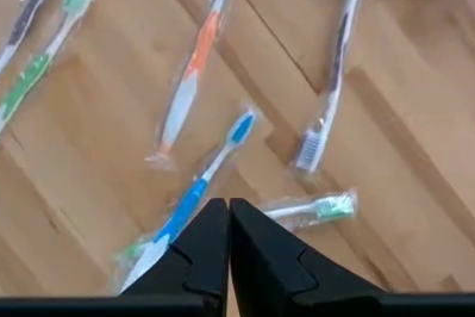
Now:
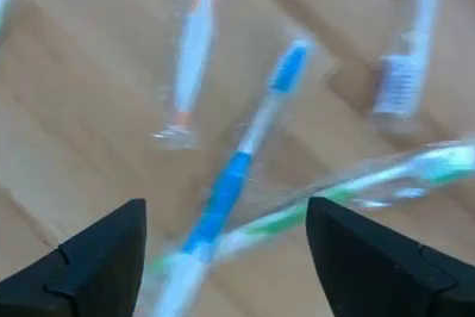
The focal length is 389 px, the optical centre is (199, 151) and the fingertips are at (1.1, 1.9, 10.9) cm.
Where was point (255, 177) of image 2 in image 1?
[208, 196]
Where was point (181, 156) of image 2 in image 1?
[162, 175]
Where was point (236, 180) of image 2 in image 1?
[195, 197]
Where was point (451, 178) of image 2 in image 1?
[337, 216]
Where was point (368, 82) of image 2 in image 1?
[293, 145]
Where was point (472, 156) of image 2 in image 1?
[351, 204]
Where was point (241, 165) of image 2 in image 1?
[200, 187]
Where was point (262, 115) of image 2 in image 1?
[221, 156]
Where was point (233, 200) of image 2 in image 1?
[192, 210]
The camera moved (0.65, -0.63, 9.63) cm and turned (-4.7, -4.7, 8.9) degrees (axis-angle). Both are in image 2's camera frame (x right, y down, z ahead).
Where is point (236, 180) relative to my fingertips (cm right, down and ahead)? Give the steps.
Match in image 1: (195, 197)
Lens distortion: small
Corrected for the turn = (195, 197) rotated by (4.7, 4.7, -8.9) degrees = (231, 163)
Disparity in y = 163 - 180 = -17 px
Pixels from centre = 163 - 151 = 12 px
Depth = (focal length · move down - pixels from centre · move ahead) / disparity = (389 · (-0.63) - 12 · 9.63) / (-17) = (-245.07 - 115.56) / (-17) = -360.63 / (-17) = 21.2 cm
Right of the camera = (x - centre x) · depth / focal length = (236 - 199) · 21.2 / 389 = 2.0 cm
Down from the camera = (y - centre y) · depth / focal length = (180 - 151) · 21.2 / 389 = 1.6 cm
Offset = (right, down, depth) - fingertips = (2.0, 1.6, 21.2) - (1.1, 1.9, 10.9) = (0.9, -0.3, 10.3) cm
Between the fingers? no
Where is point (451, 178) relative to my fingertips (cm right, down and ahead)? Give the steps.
Match in image 1: (337, 216)
Lens distortion: small
Corrected for the turn = (337, 216) rotated by (4.7, 4.7, -8.9) degrees = (379, 160)
Disparity in x = 379 - 451 = -72 px
Pixels from centre = 379 - 199 = 180 px
Depth = (focal length · move right - pixels from centre · move ahead) / disparity = (389 · 0.65 - 180 · 9.63) / (-72) = (252.85 - 1733.4) / (-72) = -1480.55 / (-72) = 20.6 cm
Right of the camera ≈ 13.5 cm
Down from the camera ≈ 1.4 cm
Offset = (right, down, depth) - fingertips = (13.5, 1.4, 20.6) - (1.1, 1.9, 10.9) = (12.4, -0.5, 9.7) cm
Between the fingers? no
